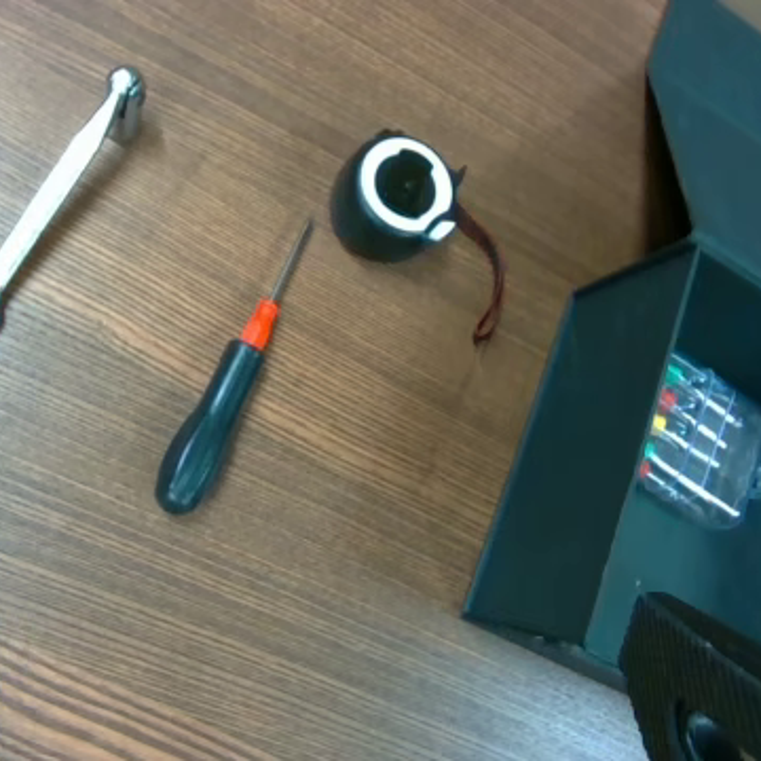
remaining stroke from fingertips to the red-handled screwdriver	16.7 centimetres
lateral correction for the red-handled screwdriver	Left 4.5 centimetres
